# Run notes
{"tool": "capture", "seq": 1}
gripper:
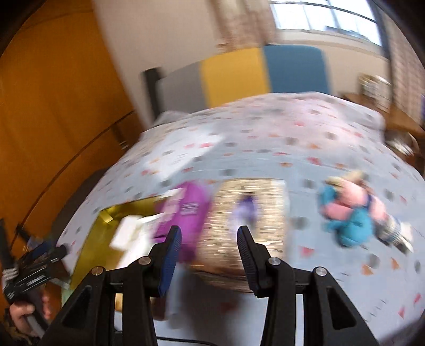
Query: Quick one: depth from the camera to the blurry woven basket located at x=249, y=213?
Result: 21.5 cm
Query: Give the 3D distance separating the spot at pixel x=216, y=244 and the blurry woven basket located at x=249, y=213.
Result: 6.1 cm
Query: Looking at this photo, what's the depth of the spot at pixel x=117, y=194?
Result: 55.7 cm
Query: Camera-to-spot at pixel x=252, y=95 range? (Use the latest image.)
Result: 79.5 cm
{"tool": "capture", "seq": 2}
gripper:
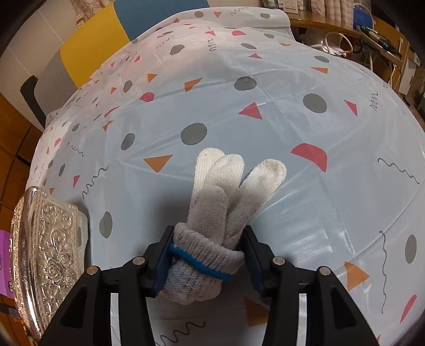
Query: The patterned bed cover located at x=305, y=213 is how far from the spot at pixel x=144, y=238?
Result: 14.5 cm
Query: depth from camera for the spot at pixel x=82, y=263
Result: 13.2 cm
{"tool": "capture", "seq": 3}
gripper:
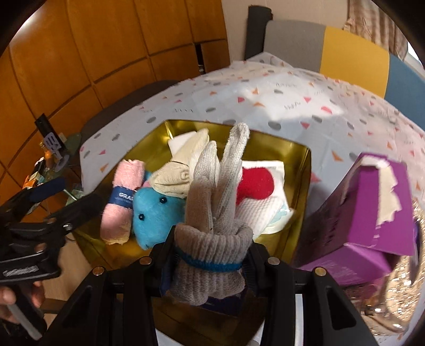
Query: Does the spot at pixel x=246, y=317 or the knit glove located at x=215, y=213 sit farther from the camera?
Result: the spot at pixel x=246, y=317
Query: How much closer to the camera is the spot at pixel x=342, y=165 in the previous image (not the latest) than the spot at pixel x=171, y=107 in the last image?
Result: 34.0 cm
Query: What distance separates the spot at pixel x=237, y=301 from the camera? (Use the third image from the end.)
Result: 21.1 cm
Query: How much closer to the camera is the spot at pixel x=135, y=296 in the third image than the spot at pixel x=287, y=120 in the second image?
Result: 9.7 cm
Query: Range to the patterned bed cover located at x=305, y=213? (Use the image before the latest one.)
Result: 11.1 cm
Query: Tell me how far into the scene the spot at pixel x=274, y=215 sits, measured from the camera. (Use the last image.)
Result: 15.9 cm
